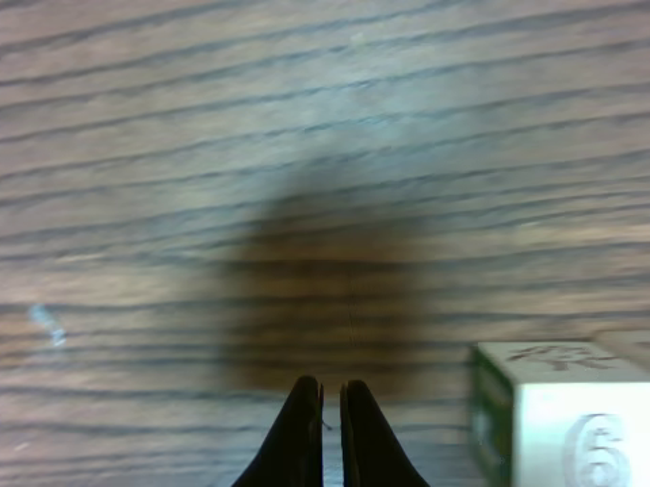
1. Distance of the spot at [134, 303] from the lens? (Unit: inches) Just the number.
4.5
2. Give me the depth of the spot at [553, 149]. (Unit: inches) Just the number.
4.3
3. Distance of the spot at [394, 217] from the lens? (Unit: inches) Just the number.
4.4
4. I'd like the distance from the camera to the spot at [236, 298]. (Unit: inches) Just the number.
4.5
5. distance from camera to the spot at [555, 292]? (Unit: inches) Just the number.
4.4
